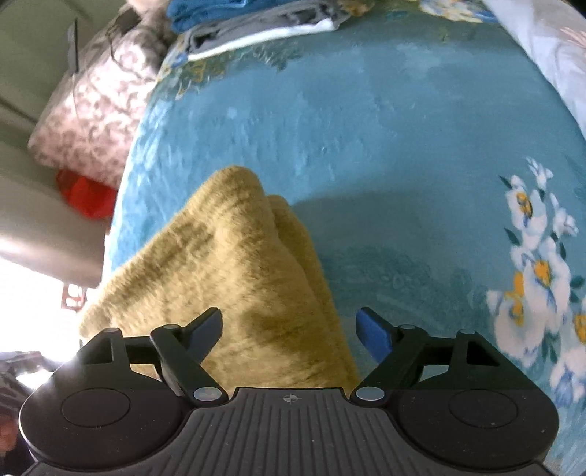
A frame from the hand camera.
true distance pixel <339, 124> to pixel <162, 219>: 8.7 in
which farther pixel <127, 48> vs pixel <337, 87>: Pixel <127, 48>
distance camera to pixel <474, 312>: 7.0 in
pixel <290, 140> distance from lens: 10.4 in
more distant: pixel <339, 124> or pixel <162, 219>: Pixel <162, 219>
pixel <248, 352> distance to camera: 6.1 in
